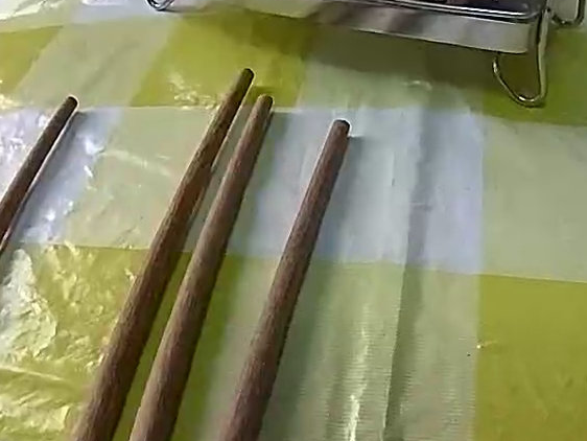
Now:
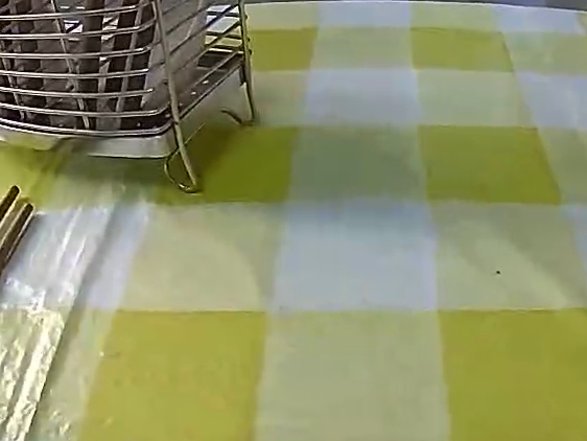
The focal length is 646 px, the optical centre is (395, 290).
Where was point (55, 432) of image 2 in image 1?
out of view
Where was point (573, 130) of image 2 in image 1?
out of view
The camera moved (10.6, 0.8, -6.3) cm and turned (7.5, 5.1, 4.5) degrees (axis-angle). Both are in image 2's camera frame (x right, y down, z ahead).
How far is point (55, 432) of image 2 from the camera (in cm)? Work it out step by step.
Match in image 1: out of view, so can't triangulate
Estimated depth ≈ 18.0 cm
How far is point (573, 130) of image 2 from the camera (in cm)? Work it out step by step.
Match in image 1: out of view, so can't triangulate
Estimated depth ≈ 30.0 cm
